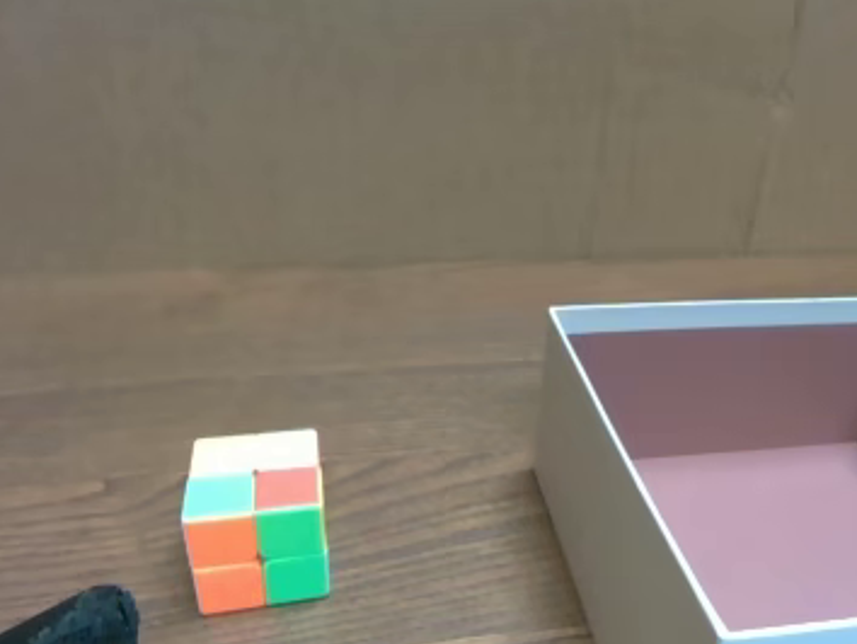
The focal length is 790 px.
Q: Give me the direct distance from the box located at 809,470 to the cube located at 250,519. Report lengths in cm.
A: 28.2 cm
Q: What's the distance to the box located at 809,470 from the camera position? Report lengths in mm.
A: 415 mm
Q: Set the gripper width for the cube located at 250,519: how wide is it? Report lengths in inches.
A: 1.9 in
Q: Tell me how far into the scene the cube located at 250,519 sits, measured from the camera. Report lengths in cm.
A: 28.4 cm
